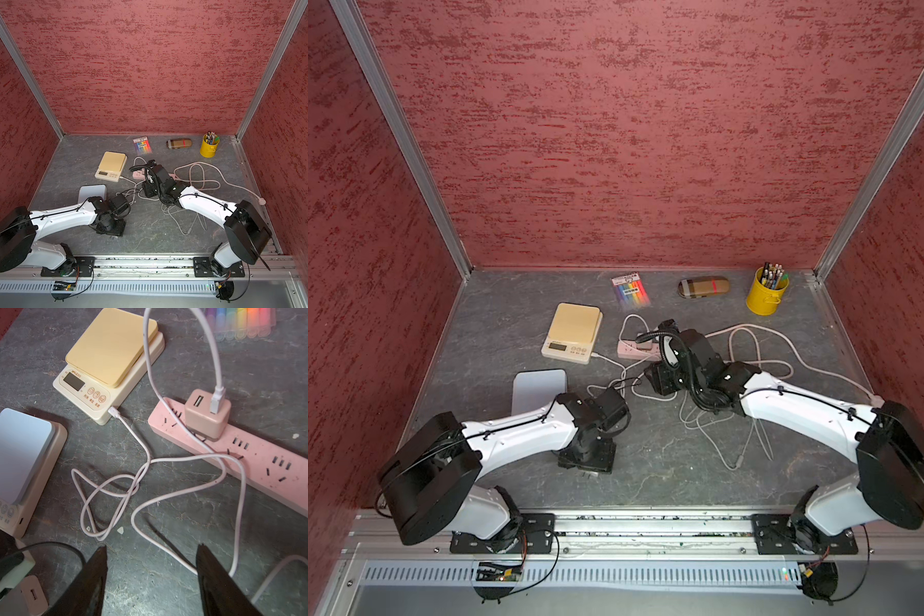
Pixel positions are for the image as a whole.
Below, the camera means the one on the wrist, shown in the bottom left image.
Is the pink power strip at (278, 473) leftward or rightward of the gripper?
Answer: Right
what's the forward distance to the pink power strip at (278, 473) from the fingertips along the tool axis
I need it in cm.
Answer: 8.9 centimeters
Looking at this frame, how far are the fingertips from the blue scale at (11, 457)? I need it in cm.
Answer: 27.7 centimeters
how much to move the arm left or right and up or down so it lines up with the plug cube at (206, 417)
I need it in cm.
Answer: Right by 5.4 centimeters; up by 4.8 centimeters
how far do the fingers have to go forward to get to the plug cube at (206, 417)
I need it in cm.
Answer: 10.2 centimeters
